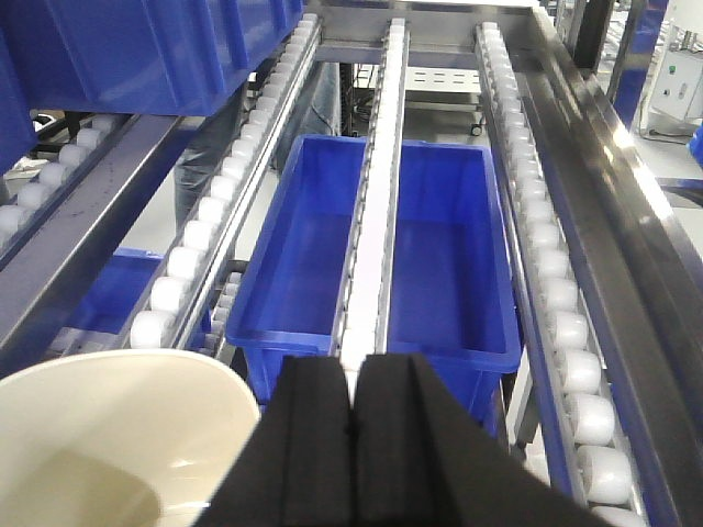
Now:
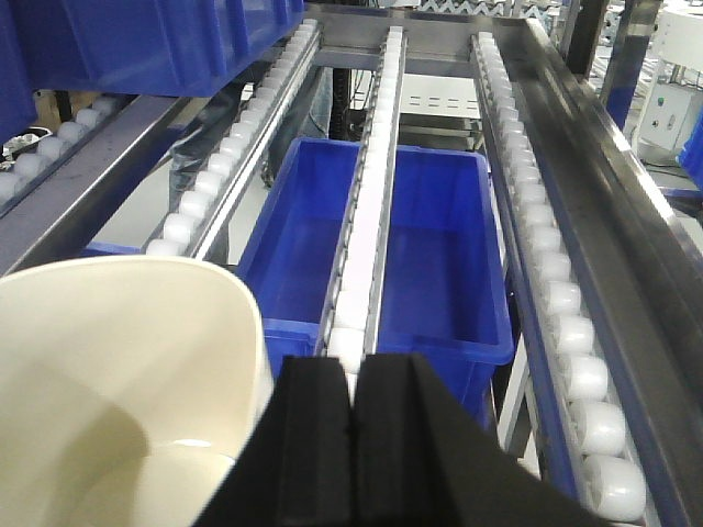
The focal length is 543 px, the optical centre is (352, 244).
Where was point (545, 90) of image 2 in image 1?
[551, 84]
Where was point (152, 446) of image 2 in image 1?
[164, 508]
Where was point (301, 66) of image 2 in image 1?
[301, 68]
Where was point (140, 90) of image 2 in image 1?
[139, 110]
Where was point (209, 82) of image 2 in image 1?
[208, 101]
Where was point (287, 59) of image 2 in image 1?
[287, 62]
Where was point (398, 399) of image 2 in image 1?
on the gripper
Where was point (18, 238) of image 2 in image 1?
[23, 288]
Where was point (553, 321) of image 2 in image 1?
[560, 354]
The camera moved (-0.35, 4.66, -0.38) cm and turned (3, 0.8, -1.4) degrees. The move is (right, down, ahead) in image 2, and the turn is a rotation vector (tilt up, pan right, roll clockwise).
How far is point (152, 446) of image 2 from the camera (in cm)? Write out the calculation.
In image 1: (164, 508)
Lens distortion: small
Corrected for the turn = (164, 508) rotated by (-3, -0.8, 1.4) degrees = (143, 541)
Disparity in y = 541 - 446 = 95 px
Pixels from centre = 541 - 244 = 297 px
Depth = (focal length · move down - pixels from centre · move ahead) / disparity = (543 · 4.66 - 297 · (-0.38)) / 95 = (2530.38 - (-112.86)) / 95 = 2643.24 / 95 = 27.8 cm
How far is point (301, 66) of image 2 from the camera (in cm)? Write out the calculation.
In image 1: (301, 68)
Lens distortion: small
Corrected for the turn = (301, 68) rotated by (-3, -0.8, 1.4) degrees = (298, 97)
Disparity in y = 97 - 66 = 31 px
Pixels from centre = 97 - 244 = -147 px
Depth = (focal length · move down - pixels from centre · move ahead) / disparity = (543 · 4.66 - (-147) · (-0.38)) / 31 = (2530.38 - 55.86) / 31 = 2474.52 / 31 = 79.8 cm
